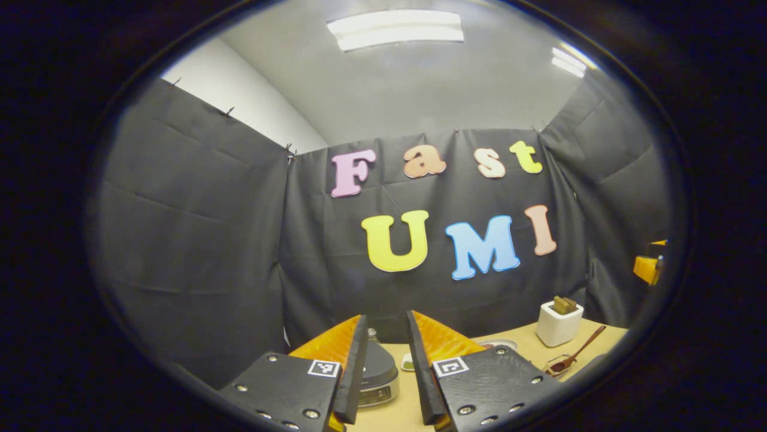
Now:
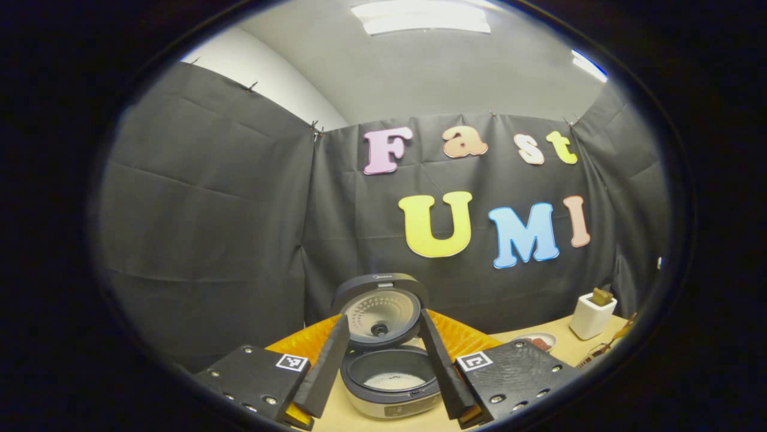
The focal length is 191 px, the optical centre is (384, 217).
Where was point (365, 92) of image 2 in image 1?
[340, 110]
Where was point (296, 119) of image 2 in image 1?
[271, 143]
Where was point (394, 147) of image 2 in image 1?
[358, 170]
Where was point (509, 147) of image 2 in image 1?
[469, 162]
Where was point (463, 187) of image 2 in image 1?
[421, 206]
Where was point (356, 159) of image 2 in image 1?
[325, 182]
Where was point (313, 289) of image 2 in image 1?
[290, 302]
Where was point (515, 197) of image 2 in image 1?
[473, 211]
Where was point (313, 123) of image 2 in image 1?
[287, 147]
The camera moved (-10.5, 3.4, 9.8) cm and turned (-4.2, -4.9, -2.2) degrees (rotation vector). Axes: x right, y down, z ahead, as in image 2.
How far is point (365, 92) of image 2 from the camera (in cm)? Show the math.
Match in image 1: (340, 110)
Lens distortion: too large to triangulate
Estimated depth ~ 210.6 cm
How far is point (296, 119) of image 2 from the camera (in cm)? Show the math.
Match in image 1: (271, 143)
Lens distortion: too large to triangulate
Estimated depth ~ 107.7 cm
